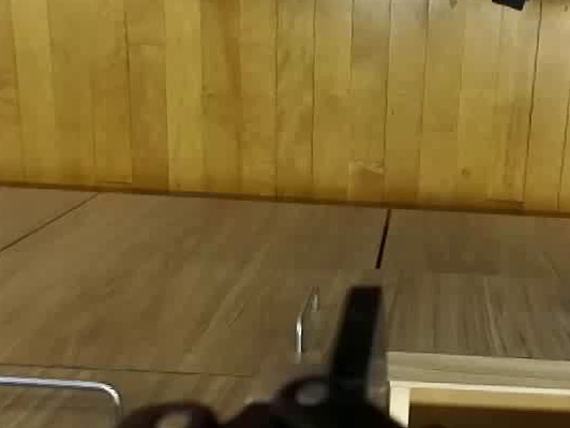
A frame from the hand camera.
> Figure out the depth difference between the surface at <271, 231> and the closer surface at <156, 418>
37.9 in
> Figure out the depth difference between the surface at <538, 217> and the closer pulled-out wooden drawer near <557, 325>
25.2 in
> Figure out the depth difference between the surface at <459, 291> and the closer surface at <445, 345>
3.5 in
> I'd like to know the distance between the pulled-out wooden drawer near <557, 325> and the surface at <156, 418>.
17.6 in
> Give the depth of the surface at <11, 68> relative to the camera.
52.6 in
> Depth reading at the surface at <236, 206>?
47.3 in
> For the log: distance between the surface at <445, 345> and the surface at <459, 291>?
3.8 in
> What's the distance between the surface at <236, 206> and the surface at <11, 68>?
16.9 in
